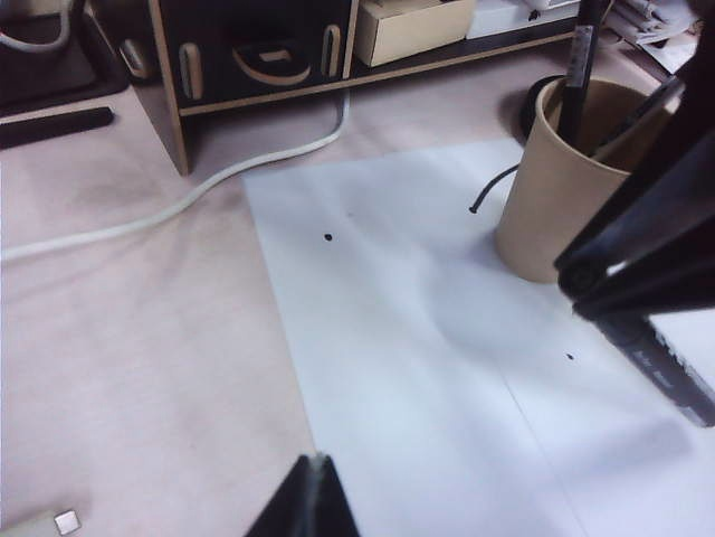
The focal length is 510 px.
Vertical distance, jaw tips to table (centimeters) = 12.4
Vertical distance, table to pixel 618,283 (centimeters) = 10.8
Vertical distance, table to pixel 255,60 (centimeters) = 7.5
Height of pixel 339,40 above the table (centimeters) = 7.2
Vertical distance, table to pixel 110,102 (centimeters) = 0.0
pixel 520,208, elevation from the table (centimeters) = 4.2
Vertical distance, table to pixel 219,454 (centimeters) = 0.0
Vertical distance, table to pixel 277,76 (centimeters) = 7.4
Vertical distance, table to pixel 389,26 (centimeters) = 6.9
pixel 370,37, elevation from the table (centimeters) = 6.2
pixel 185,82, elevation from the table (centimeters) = 6.3
